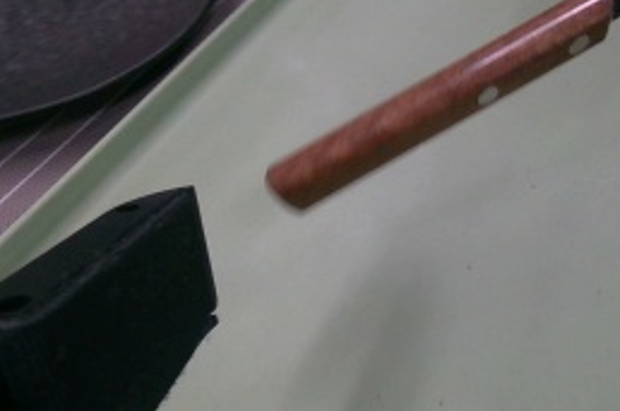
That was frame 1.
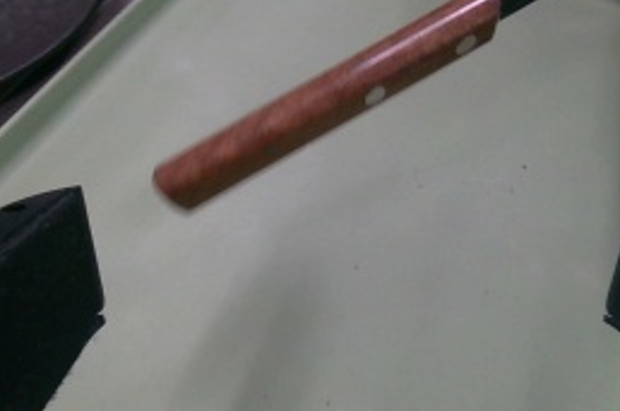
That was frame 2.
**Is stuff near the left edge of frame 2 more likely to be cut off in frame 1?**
no

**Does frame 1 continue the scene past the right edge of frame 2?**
no

